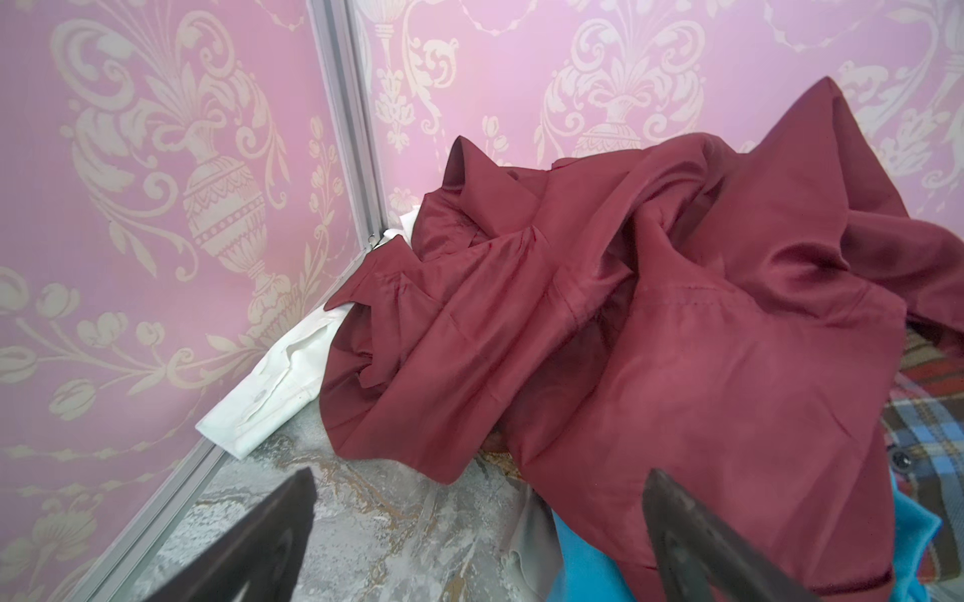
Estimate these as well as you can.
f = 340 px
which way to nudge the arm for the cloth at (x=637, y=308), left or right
Right for the cloth at (x=637, y=308).

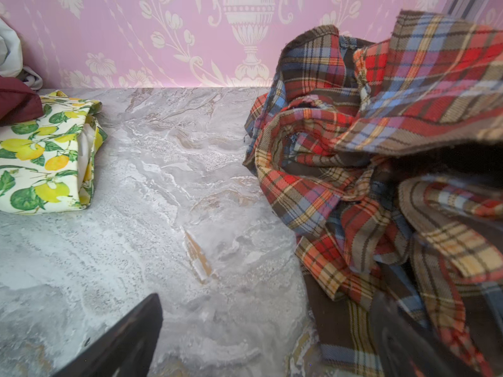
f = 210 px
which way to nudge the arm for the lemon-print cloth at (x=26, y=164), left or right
Left for the lemon-print cloth at (x=26, y=164).

